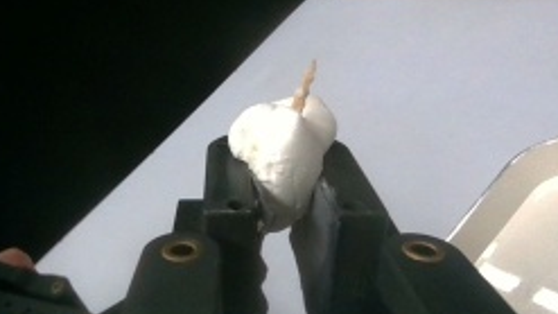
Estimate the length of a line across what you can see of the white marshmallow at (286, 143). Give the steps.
True size ≈ 2.0 cm
Opposite edges: (269, 104), (311, 199)
Size in the image = √((311 - 269)² + (199 - 104)²) = 104 px
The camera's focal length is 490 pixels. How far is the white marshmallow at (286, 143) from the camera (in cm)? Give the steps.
Distance = focal length · true size / size in the image = 490 · 2.0 / 104 = 9.4 cm
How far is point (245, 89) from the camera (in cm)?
48.9
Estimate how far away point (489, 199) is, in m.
0.23
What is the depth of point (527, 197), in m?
0.23
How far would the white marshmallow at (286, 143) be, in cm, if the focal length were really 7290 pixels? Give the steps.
Distance = focal length · true size / size in the image = 7290 · 2.0 / 104 = 140.2 cm
